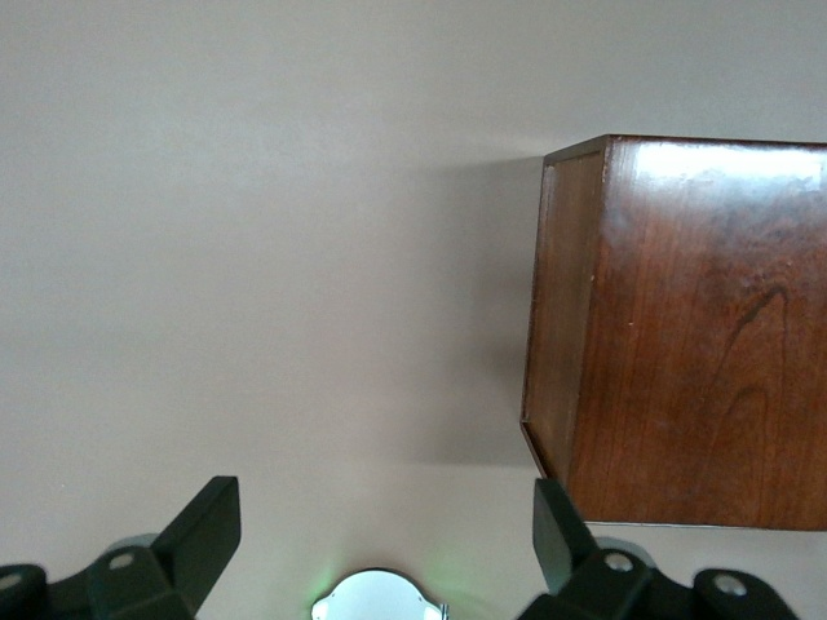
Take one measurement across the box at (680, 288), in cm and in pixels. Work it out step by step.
Physical size ≈ 34.0 cm
Edges: (671, 523), (687, 138)
Apparent size = sqrt((687 - 671)^2 + (523 - 138)^2) = 385 px
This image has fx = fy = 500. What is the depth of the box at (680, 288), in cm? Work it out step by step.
Depth = focal length * physical size / apparent size = 500 * 34.0 / 385 = 44.2 cm
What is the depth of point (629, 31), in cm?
56.5
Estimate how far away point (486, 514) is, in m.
0.701
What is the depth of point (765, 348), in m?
0.426
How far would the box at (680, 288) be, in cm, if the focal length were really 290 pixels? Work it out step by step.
Depth = focal length * physical size / apparent size = 290 * 34.0 / 385 = 25.6 cm
